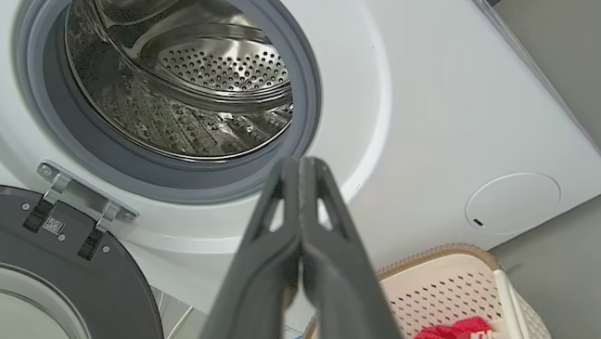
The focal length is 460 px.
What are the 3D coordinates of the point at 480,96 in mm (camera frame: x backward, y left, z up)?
(-481, -188, 77)

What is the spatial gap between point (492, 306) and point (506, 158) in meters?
0.200

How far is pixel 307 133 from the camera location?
54.2cm

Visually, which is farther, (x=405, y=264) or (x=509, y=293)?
(x=405, y=264)

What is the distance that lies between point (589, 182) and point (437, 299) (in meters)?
0.238

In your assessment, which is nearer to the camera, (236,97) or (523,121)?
(523,121)

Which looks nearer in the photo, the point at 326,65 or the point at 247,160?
the point at 326,65

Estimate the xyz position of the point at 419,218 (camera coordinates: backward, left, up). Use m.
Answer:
(-0.610, -0.155, -0.064)

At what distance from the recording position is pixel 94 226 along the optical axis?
0.610 metres

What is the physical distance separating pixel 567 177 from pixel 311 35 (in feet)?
1.164

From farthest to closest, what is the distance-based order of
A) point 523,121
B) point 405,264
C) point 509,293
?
point 405,264, point 523,121, point 509,293

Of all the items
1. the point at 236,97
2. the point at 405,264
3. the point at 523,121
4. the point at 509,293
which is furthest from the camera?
the point at 236,97

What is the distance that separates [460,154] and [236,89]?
0.542 metres

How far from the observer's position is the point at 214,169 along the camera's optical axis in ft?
2.172

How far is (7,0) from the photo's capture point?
1.467 feet

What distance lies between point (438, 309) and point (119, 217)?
457mm

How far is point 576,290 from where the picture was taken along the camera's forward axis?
1.856 feet

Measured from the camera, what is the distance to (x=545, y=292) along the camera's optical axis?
1.942 feet

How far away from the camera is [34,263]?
0.553 m

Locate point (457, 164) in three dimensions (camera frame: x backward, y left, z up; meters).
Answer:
(-0.545, -0.184, 0.006)

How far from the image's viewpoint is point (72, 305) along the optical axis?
0.564m

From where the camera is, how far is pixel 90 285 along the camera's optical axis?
587mm

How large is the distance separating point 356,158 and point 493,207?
190mm
